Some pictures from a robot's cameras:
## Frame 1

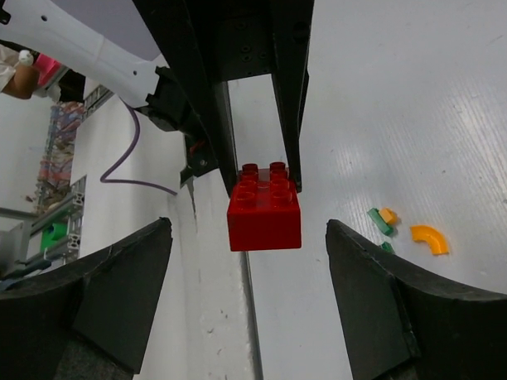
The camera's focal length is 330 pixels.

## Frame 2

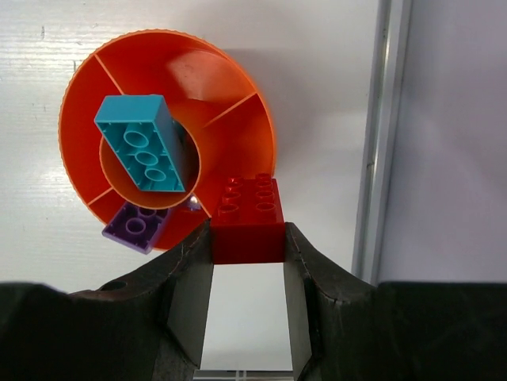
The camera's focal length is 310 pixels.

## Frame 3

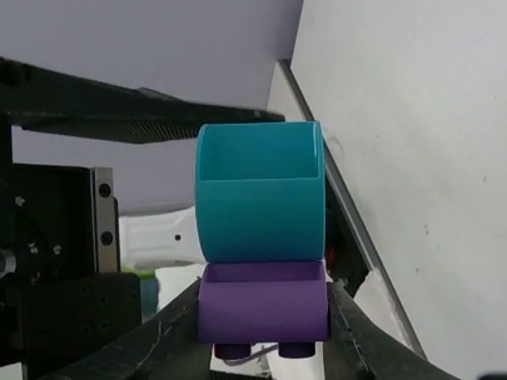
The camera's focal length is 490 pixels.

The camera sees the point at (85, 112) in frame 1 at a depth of 105 centimeters.
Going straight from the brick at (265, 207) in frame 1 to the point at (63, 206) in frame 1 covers 90 centimeters.
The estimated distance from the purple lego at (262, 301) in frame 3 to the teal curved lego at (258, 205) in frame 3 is 2 centimeters.
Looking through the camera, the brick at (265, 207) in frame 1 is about 14 centimeters away.
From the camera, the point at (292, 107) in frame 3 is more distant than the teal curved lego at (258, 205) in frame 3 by 59 centimeters.
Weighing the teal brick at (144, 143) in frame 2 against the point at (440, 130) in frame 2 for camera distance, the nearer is the teal brick at (144, 143) in frame 2.
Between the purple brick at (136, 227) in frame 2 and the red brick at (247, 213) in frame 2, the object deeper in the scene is the purple brick.
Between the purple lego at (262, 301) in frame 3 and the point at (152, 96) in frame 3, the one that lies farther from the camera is the point at (152, 96) in frame 3.
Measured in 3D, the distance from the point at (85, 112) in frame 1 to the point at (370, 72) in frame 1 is 93 centimeters.
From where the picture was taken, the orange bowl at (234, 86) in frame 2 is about 26 centimeters away.
